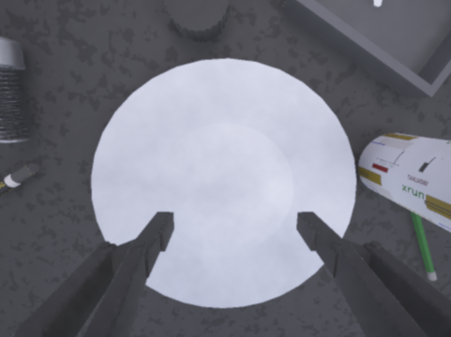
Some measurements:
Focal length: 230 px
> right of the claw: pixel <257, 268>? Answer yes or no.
Yes.
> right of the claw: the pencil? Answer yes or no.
Yes.
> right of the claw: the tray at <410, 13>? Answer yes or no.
Yes.
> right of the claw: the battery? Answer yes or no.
No.
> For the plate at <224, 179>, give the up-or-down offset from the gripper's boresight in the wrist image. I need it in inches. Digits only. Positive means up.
+0.5
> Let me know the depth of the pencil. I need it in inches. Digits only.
8.8
